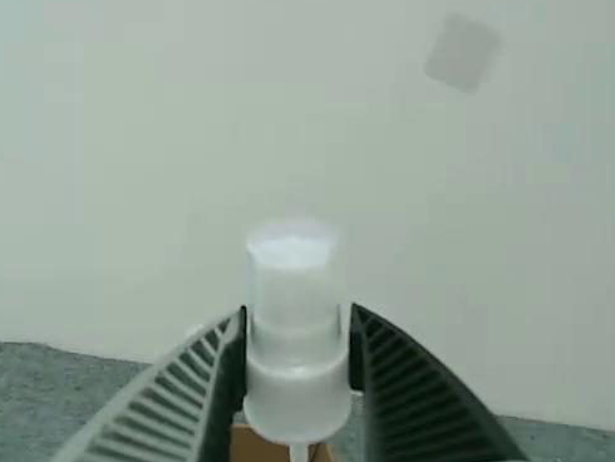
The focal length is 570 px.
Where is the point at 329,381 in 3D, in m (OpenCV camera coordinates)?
(0.005, 0.033, 0.126)

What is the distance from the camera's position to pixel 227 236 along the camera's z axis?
0.556 meters

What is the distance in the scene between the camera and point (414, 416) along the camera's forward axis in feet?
0.307

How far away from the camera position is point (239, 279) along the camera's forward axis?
57.3 centimetres

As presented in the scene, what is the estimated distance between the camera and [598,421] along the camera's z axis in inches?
28.23

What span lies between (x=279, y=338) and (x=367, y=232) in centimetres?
46.1

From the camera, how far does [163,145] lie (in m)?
0.518

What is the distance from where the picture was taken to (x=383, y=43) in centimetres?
51.4

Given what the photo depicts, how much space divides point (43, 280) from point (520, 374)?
533 mm

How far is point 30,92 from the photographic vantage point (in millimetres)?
488

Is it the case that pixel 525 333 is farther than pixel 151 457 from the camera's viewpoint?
Yes

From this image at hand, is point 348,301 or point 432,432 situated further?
point 348,301

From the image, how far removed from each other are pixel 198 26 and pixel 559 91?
1.149ft

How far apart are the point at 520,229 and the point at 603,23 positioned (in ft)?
0.706

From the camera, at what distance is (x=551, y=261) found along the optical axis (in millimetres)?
622

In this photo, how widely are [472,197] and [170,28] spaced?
13.13 inches

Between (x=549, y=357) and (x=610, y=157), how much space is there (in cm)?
24.3

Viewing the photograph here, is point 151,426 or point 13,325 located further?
point 13,325

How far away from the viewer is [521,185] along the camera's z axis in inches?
22.98

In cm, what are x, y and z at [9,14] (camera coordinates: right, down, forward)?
(-24.2, -17.6, 46.7)

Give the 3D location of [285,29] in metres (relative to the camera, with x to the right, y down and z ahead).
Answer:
(-0.019, -0.178, 0.498)
